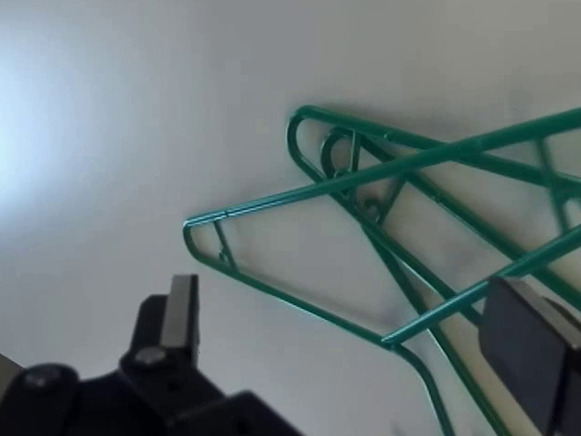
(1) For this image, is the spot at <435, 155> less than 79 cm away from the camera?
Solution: Yes.
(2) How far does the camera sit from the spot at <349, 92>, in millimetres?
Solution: 415
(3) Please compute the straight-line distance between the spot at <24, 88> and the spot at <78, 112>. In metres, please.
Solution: 0.119
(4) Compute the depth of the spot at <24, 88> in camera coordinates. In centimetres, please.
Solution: 72.3
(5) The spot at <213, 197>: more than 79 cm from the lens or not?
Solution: No.
